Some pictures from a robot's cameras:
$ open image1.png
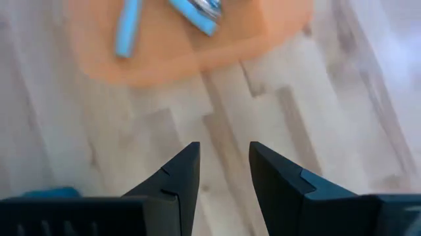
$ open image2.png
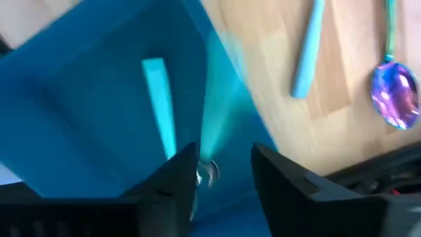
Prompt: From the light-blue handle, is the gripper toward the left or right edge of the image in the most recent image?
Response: left

